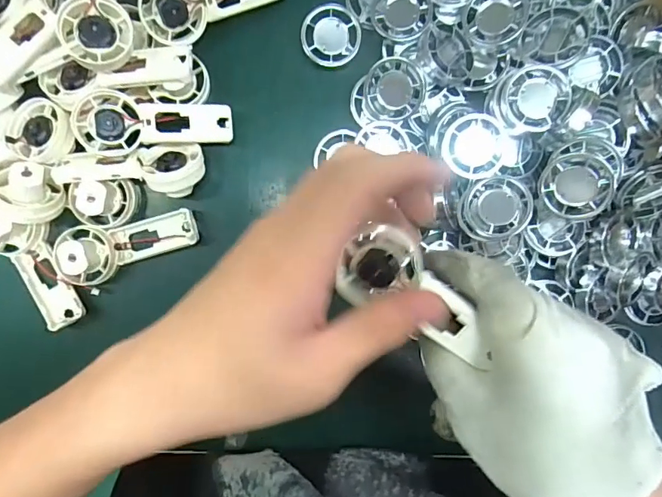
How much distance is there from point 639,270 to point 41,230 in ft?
1.297

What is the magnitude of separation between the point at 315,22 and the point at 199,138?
0.352ft

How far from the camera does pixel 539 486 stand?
0.196 meters

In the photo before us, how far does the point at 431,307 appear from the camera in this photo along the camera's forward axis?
178 mm

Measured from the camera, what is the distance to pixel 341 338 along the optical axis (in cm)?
17.8

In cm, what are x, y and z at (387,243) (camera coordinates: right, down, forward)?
(2.6, -0.2, 21.0)

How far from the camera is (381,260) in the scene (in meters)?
0.208

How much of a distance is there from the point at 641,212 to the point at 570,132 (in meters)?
0.097

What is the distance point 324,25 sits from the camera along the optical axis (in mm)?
305

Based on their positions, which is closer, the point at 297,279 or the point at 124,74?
the point at 297,279

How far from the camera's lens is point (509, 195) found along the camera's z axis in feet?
0.928

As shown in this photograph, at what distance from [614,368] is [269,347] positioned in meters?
0.144

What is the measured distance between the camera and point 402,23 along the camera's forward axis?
11.84 inches

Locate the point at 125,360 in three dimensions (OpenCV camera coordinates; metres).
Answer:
(-0.088, 0.048, 0.200)

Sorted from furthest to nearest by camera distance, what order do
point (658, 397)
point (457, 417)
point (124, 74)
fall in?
1. point (658, 397)
2. point (124, 74)
3. point (457, 417)

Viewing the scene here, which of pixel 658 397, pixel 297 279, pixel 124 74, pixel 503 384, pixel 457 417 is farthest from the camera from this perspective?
pixel 658 397

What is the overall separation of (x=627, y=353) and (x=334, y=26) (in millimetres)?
253

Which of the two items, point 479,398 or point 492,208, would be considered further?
point 492,208

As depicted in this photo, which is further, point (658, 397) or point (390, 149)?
point (658, 397)

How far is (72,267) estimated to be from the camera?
0.292m

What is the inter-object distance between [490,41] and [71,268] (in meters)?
0.304

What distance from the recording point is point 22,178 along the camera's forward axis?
280mm

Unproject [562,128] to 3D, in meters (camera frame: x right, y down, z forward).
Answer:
(0.131, -0.068, 0.263)
